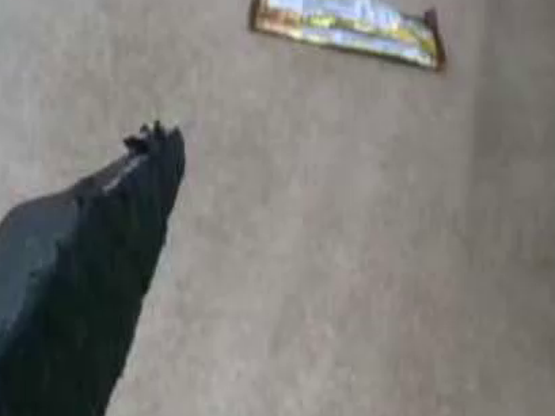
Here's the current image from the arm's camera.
<question>Along the viewing direction, how far away is the spot at pixel column 373, row 190?</question>
<answer>around 58.6 centimetres</answer>
<question>Give me the range from the camera to the spot at pixel column 253, row 407.</question>
<answer>around 46.4 centimetres</answer>
<question>How far is the spot at pixel column 406, row 260 from where the picture was taken?</question>
<answer>around 54.6 centimetres</answer>
<question>What is the depth value of the spot at pixel column 481, row 290?</question>
<answer>around 53.6 centimetres</answer>
<question>Estimate the camera's range to the spot at pixel column 365, row 244.</question>
<answer>around 55.0 centimetres</answer>
<question>What distance is the spot at pixel column 270, row 241 from the camera at?</question>
<answer>around 54.1 centimetres</answer>
